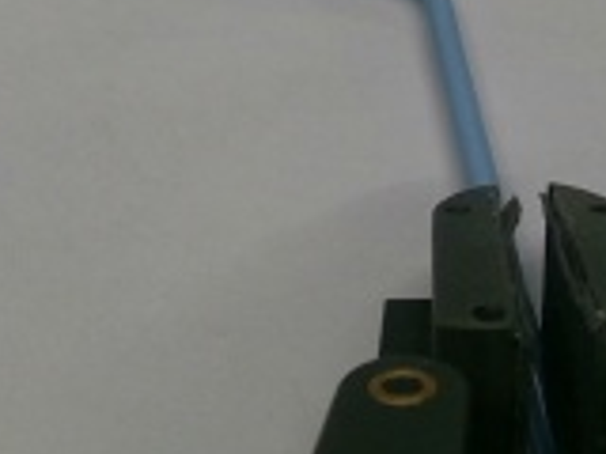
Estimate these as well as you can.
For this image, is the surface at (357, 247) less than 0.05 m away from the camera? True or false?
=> False.
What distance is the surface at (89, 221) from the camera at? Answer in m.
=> It's 0.124 m away.
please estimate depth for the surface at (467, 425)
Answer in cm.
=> Around 6.2 cm.
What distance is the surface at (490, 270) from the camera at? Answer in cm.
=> 7.8 cm from the camera.
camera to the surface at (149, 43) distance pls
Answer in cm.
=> About 13.5 cm from the camera.
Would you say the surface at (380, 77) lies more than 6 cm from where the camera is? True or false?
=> True.
